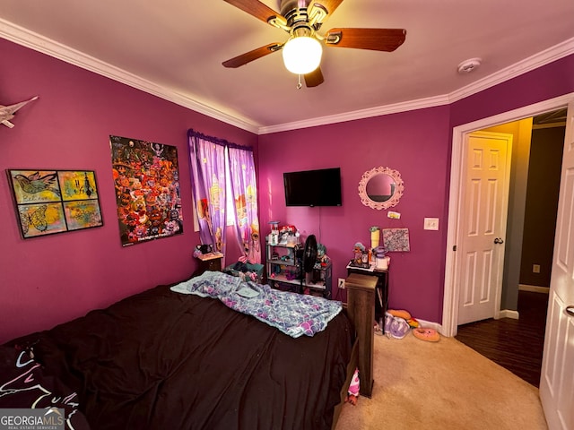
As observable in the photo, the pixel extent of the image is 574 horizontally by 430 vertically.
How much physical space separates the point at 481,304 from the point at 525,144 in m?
1.94

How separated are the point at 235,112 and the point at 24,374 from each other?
9.06ft

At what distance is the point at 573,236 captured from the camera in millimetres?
1376

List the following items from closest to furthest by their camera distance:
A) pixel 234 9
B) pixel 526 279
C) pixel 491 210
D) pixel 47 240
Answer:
1. pixel 234 9
2. pixel 47 240
3. pixel 491 210
4. pixel 526 279

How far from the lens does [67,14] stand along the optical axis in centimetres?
130

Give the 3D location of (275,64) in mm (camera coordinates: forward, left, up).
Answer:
(1801, 88, 1180)

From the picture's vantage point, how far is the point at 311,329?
1.46 metres

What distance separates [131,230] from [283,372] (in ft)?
5.66

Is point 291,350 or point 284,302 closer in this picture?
point 291,350

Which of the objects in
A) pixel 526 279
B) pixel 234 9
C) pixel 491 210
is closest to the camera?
pixel 234 9

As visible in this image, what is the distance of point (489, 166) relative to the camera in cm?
259

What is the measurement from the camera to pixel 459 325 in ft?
8.98

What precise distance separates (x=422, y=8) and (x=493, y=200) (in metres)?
2.36

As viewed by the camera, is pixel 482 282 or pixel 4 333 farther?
pixel 482 282

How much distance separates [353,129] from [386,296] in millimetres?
2089

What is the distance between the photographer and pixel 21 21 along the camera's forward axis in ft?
4.43

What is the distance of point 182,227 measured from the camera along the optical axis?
2457 millimetres

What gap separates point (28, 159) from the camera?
1.47 m

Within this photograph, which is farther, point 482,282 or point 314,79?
point 482,282

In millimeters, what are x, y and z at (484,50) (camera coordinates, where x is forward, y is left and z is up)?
(1657, -1421, 1183)

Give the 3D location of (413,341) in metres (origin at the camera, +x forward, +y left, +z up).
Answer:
(2.50, -1.37, -1.37)

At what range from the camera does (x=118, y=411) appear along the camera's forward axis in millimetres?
949

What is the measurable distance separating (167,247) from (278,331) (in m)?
1.48
